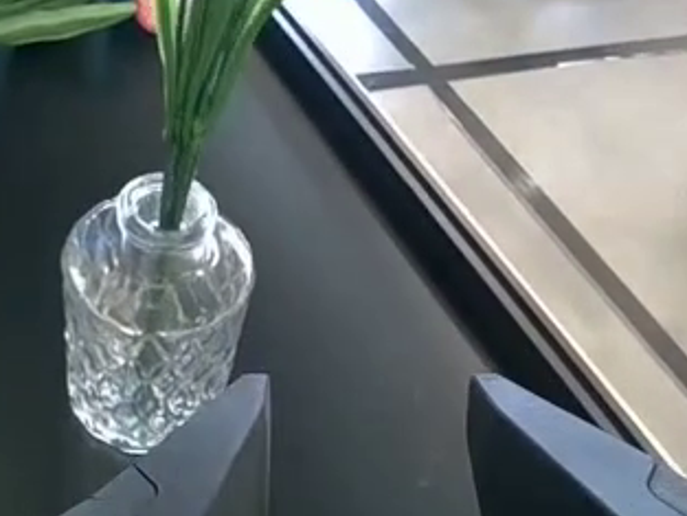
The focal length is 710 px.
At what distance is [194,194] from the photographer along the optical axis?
21.4cm

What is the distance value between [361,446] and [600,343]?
4.474 ft

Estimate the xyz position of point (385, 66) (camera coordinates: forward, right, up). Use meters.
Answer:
(1.990, 0.112, 0.523)

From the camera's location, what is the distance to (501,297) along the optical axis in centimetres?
35.5

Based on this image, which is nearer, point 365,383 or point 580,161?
point 365,383

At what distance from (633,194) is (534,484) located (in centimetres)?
197.6

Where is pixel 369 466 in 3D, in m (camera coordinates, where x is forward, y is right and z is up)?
(0.295, 0.011, -0.087)

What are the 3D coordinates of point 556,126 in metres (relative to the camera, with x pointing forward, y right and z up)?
(2.013, 0.588, 0.363)

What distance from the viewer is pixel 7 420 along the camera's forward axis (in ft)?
0.871

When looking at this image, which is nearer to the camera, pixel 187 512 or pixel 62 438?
pixel 187 512

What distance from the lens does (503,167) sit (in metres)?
1.828

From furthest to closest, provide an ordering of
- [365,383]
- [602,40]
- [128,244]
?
[602,40] > [365,383] > [128,244]

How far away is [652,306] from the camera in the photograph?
1.659 meters

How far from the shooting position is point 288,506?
0.274 m

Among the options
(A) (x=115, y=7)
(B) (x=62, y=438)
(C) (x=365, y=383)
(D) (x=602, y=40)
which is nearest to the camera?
(B) (x=62, y=438)

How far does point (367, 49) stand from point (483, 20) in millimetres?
483

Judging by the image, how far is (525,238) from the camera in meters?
1.695

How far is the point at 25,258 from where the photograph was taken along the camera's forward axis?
12.36 inches

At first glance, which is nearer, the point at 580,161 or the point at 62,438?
the point at 62,438

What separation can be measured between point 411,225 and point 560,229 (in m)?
1.439

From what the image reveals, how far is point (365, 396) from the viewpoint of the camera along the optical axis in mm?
316

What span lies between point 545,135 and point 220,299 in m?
1.880

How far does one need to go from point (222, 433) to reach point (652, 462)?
4.8 cm
